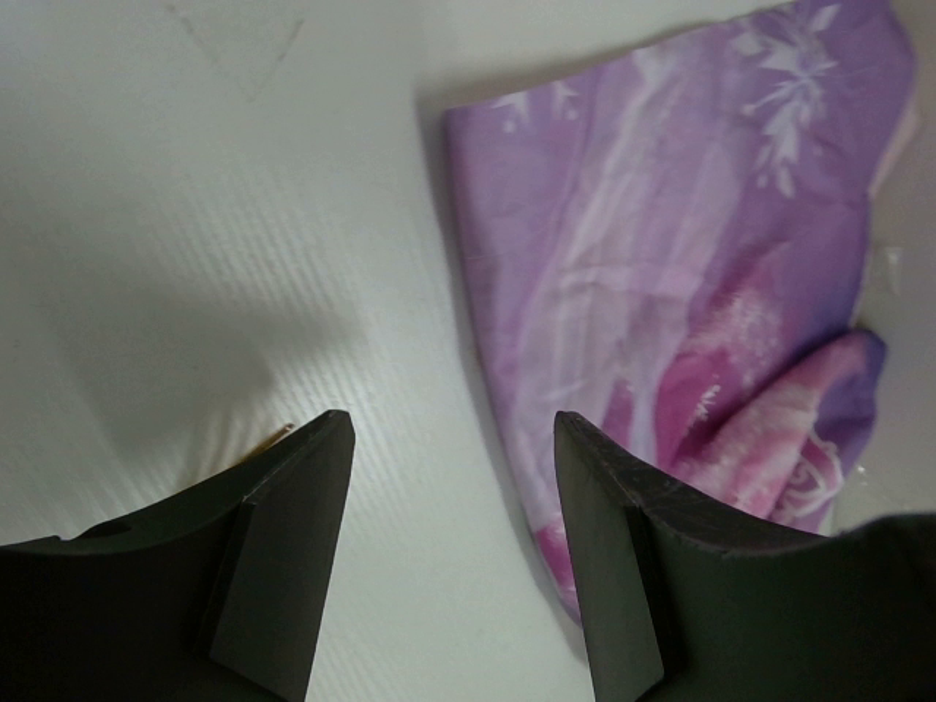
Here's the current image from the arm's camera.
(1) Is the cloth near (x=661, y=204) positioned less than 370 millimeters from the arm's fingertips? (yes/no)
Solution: Yes.
